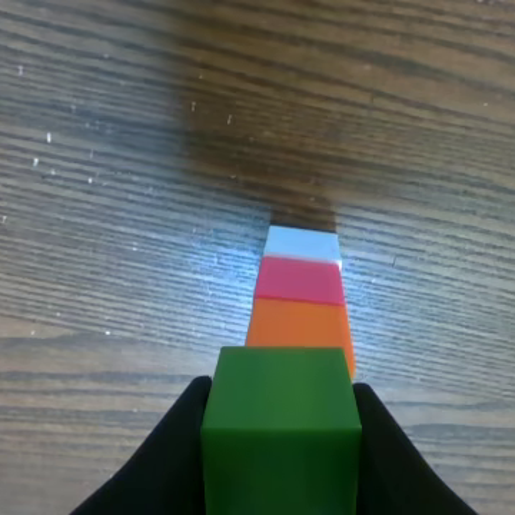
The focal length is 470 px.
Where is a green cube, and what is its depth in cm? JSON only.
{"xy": [279, 422], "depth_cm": 7.4}
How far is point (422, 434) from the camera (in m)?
0.209
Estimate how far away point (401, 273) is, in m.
0.180
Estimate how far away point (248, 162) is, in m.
0.167
